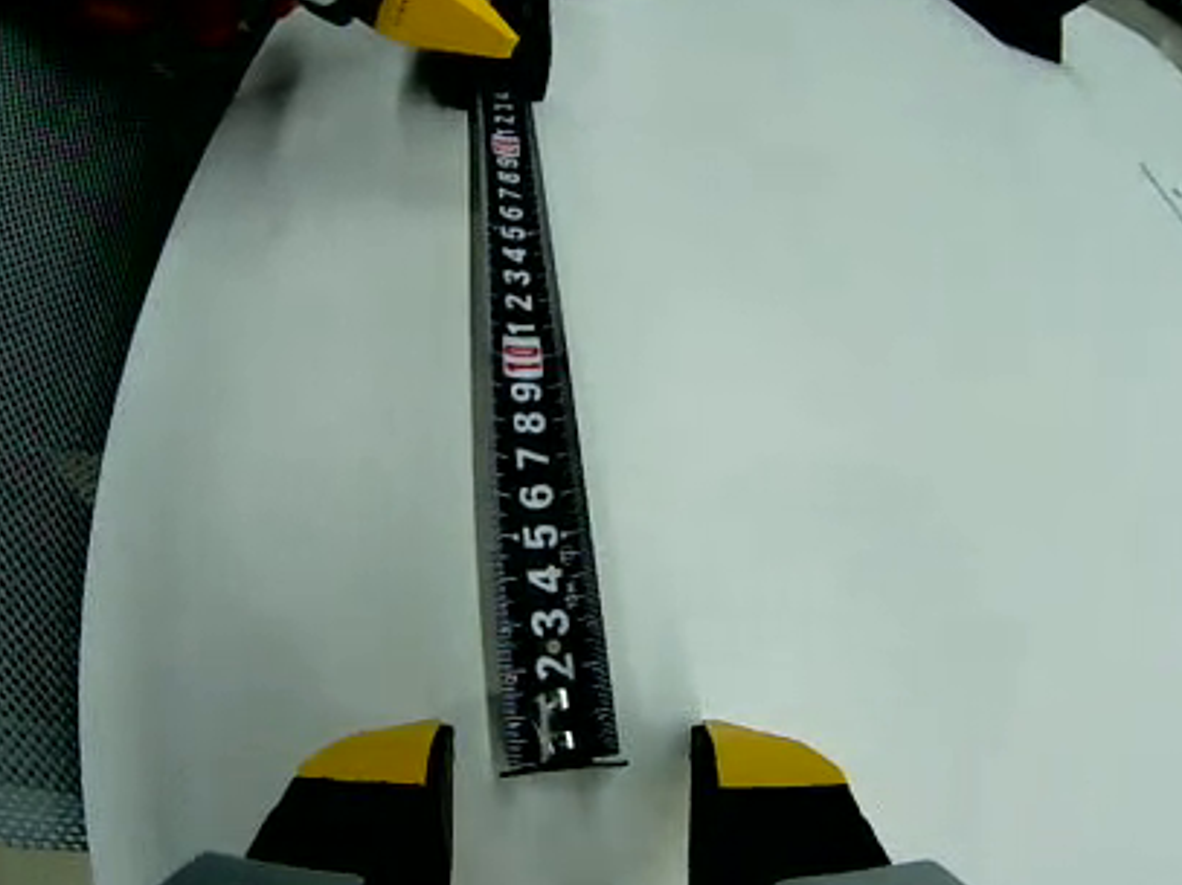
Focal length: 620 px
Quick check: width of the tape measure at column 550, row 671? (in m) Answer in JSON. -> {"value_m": 0.022}
